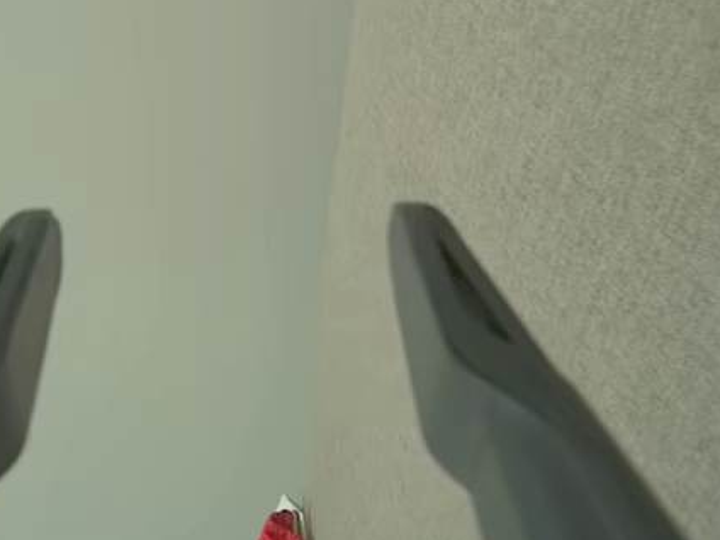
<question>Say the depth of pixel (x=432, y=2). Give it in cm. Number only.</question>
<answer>30.5</answer>
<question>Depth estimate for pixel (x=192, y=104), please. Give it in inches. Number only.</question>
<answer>31.0</answer>
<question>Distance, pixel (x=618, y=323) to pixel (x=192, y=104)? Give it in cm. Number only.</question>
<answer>63.4</answer>
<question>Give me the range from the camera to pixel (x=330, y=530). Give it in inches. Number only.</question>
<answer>22.3</answer>
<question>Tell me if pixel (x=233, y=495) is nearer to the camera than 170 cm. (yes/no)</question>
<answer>Yes</answer>
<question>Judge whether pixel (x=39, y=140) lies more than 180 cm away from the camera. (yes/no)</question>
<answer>No</answer>
